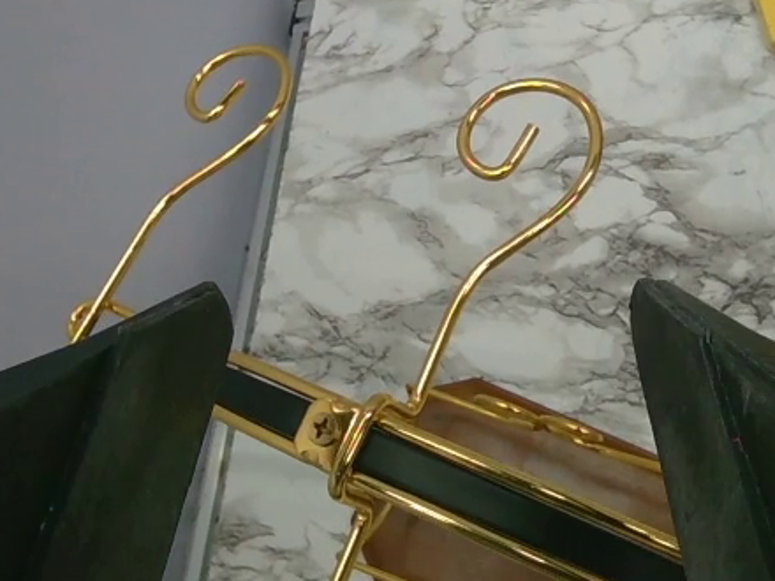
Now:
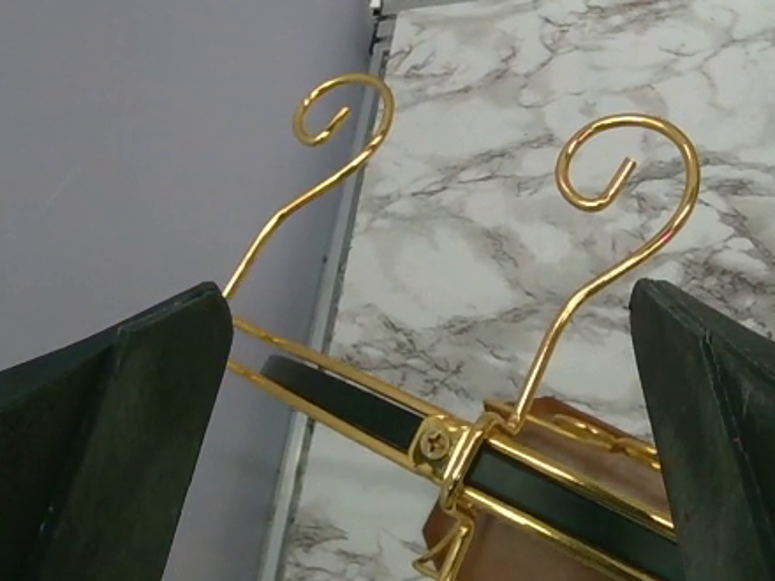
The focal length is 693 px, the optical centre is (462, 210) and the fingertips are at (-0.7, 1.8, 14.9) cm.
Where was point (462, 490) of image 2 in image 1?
[351, 476]
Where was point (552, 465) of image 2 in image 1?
[450, 447]
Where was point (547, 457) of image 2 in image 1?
[445, 439]
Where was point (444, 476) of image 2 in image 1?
[333, 462]
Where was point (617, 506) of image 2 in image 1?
[523, 487]
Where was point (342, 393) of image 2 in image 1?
[235, 382]
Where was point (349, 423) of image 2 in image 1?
[234, 412]
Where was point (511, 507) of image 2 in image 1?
[404, 493]
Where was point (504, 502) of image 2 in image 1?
[396, 487]
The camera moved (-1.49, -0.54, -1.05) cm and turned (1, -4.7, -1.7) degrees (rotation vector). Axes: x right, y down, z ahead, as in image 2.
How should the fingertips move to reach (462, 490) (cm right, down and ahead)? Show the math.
Match in image 1: (351, 476)
Lens distortion: small
Corrected for the turn = (351, 476) rotated by (-1, 4.7, 1.7) degrees = (400, 485)
Shift in x = 400 - 462 = -62 px
Pixels from centre = 400 - 462 = -62 px
Depth = (focal length * move right - pixels from centre * move ahead) / shift = (693 * (-1.49) - (-62) * (-1.05)) / (-62) = (-1032.57 - 65.1) / (-62) = -1097.67 / (-62) = 17.7 cm
Right of the camera = (x - centre x) * depth / focal length = (462 - 462) * 17.7 / 693 = 0.0 cm
Down from the camera = (y - centre y) * depth / focal length = (490 - 210) * 17.7 / 693 = 7.2 cm
Offset = (right, down, depth) - fingertips = (0.0, 7.2, 17.7) - (-0.7, 1.8, 14.9) = (0.7, 5.4, 2.8) cm
If I closed now, would that point be between the fingertips? no
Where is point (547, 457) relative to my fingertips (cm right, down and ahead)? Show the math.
Match in image 1: (445, 439)
Lens distortion: small
Corrected for the turn = (445, 439) rotated by (-1, 4.7, 1.7) degrees = (495, 453)
Shift in x = 495 - 547 = -52 px
Pixels from centre = 495 - 462 = 33 px
Depth = (focal length * move right - pixels from centre * move ahead) / shift = (693 * (-1.49) - 33 * (-1.05)) / (-52) = (-1032.57 - (-34.65)) / (-52) = -997.92 / (-52) = 19.2 cm
Right of the camera = (x - centre x) * depth / focal length = (547 - 462) * 19.2 / 693 = 2.4 cm
Down from the camera = (y - centre y) * depth / focal length = (457 - 210) * 19.2 / 693 = 6.8 cm
Offset = (right, down, depth) - fingertips = (2.4, 6.8, 19.2) - (-0.7, 1.8, 14.9) = (3.1, 5.0, 4.3) cm
If I closed now, would that point be between the fingertips? no
